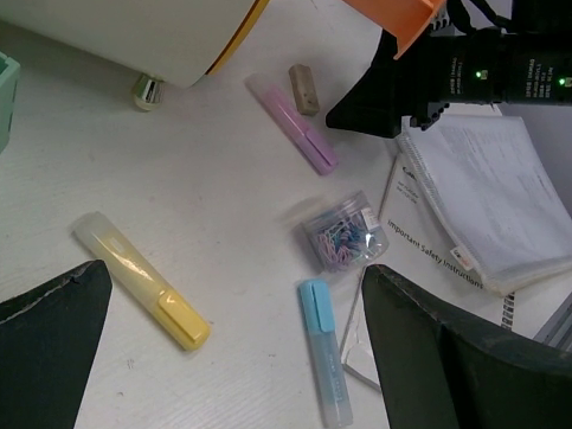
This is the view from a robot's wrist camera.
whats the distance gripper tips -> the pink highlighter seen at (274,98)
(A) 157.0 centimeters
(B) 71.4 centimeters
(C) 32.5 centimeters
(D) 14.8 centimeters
C
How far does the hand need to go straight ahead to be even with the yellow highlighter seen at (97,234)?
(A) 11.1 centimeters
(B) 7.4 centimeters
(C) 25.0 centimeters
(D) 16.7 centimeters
A
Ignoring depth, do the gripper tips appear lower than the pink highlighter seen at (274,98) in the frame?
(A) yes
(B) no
A
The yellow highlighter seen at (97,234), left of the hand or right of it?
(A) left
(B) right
A
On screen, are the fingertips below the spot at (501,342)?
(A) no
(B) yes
A
